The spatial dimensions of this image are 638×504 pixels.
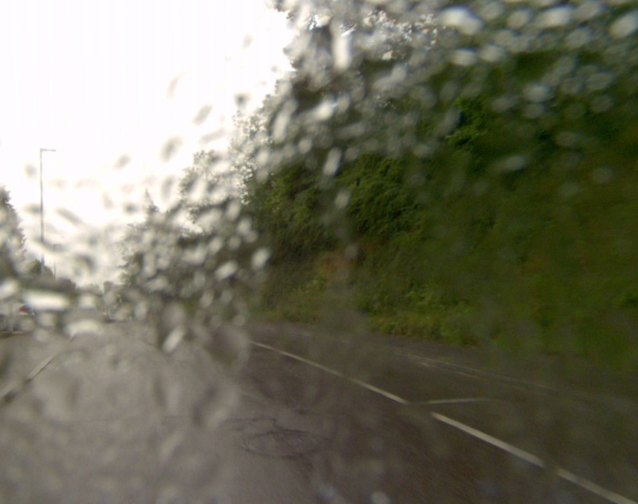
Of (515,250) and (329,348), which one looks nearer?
(515,250)

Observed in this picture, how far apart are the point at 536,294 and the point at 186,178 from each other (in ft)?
145

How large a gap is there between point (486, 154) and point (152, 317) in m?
48.5

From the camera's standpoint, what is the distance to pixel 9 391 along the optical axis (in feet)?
23.6

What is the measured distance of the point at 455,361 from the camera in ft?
35.6

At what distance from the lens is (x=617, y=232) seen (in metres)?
10.5

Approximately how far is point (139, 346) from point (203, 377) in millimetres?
5932

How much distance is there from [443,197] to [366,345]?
4.67 m

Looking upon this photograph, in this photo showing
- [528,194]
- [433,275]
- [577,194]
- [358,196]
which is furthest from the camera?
[358,196]

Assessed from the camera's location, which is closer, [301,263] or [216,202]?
[301,263]

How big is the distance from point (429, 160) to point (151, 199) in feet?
150

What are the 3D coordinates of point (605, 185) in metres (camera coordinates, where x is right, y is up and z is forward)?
(4.70, 1.11, 11.01)

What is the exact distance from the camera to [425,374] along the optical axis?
998cm

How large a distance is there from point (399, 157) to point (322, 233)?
4961 millimetres

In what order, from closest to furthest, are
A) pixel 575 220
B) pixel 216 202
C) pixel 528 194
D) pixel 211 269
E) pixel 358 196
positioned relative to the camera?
1. pixel 575 220
2. pixel 528 194
3. pixel 358 196
4. pixel 211 269
5. pixel 216 202

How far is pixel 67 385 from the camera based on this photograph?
8.30m

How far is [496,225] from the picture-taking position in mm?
13345

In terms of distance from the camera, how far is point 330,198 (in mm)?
23192

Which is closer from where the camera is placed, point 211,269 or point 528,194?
point 528,194

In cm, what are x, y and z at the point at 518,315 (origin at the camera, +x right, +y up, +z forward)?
(345, -122, 1113)

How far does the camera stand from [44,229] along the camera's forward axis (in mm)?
21410

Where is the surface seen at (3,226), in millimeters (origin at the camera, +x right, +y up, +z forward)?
(-14547, 1294, 22043)

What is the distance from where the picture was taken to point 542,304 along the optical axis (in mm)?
10800
